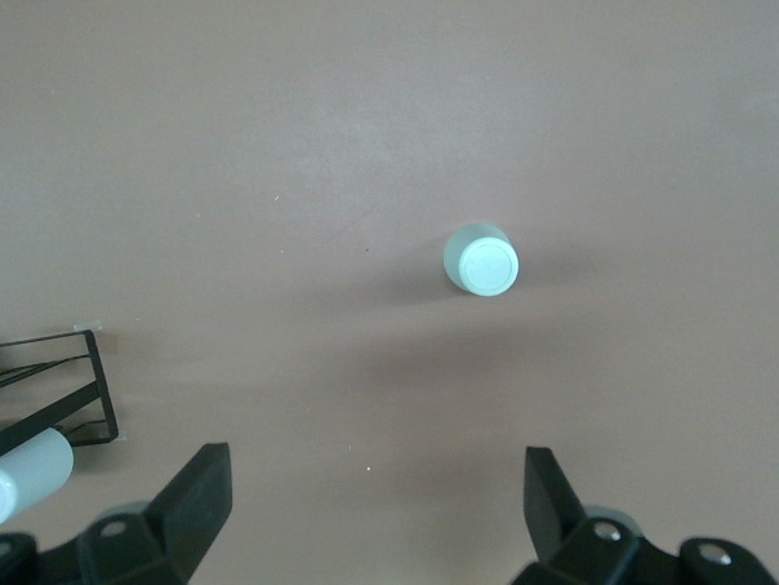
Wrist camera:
### What is the distance that the fingertips are from the light blue cup @ 480,256 (millimeters)?
315 mm.

